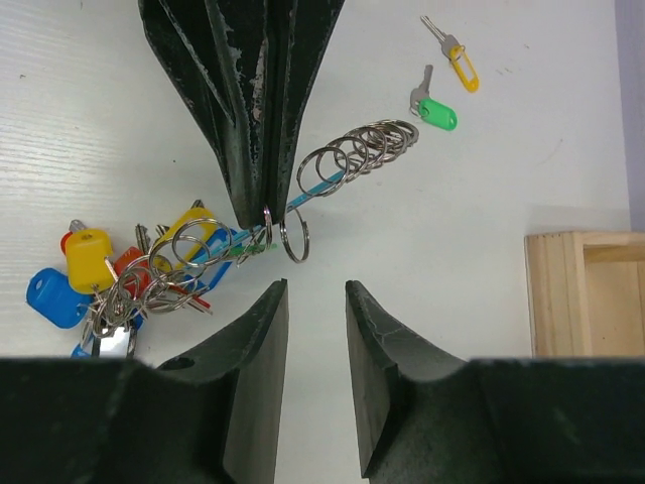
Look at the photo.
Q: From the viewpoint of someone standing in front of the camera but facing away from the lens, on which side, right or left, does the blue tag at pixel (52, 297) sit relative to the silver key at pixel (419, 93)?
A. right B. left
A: B
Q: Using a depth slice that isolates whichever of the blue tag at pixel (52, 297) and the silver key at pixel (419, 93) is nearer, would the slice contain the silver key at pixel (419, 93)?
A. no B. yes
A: A
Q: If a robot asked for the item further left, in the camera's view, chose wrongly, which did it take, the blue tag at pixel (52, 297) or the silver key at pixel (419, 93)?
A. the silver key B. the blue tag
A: A
